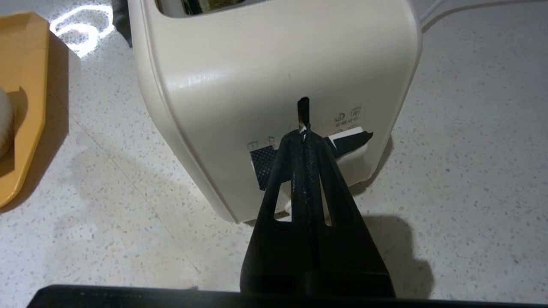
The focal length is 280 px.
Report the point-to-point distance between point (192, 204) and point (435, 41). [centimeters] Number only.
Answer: 33.6
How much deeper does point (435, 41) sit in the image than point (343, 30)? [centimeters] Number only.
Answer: 22.6
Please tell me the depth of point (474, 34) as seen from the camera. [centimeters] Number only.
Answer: 33.7
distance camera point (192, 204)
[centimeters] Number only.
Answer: 23.9
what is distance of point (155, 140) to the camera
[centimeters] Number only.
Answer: 27.2
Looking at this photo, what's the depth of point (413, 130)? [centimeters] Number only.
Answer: 27.9
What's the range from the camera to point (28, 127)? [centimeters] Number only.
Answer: 26.8
